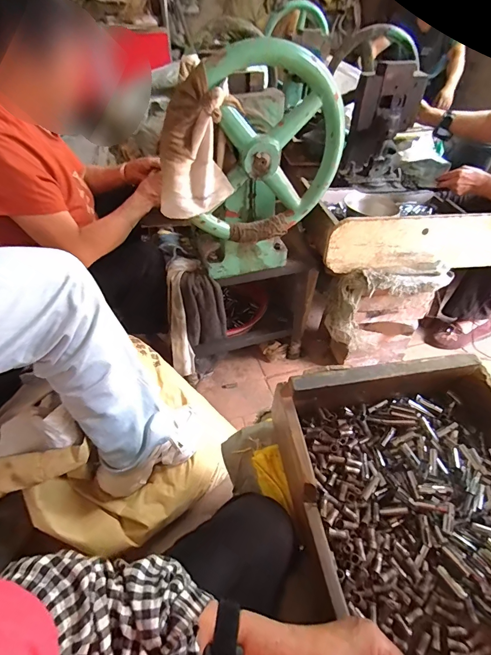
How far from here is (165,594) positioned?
0.340 metres

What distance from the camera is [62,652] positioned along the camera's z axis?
28.0 cm

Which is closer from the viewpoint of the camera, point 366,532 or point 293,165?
point 366,532

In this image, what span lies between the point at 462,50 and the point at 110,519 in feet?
8.405

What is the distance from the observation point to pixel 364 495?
1.609 feet

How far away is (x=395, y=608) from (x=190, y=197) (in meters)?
0.697

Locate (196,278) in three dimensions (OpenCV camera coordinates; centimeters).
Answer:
(-12.1, -12.0, 89.7)

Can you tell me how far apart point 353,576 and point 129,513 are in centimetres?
43.3

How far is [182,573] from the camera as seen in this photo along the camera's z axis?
38.0cm

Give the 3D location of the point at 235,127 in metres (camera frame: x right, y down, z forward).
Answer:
(-0.017, -0.358, 0.655)

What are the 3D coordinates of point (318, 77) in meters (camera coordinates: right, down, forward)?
(0.124, -0.424, 0.622)

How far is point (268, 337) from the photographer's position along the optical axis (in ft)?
3.759

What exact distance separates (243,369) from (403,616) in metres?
0.818

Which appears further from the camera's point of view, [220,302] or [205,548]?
[220,302]

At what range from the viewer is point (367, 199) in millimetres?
1044

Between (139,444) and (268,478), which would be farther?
(139,444)

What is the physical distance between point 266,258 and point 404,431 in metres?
0.523

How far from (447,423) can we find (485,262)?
0.650 metres

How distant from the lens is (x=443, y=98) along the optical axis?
2.026 metres

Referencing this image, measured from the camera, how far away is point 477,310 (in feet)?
4.141

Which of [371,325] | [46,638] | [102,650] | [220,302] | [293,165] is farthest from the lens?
[293,165]

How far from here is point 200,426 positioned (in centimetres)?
81.2

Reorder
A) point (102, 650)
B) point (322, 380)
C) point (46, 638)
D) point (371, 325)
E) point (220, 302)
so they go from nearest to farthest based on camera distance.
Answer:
point (46, 638)
point (102, 650)
point (322, 380)
point (220, 302)
point (371, 325)
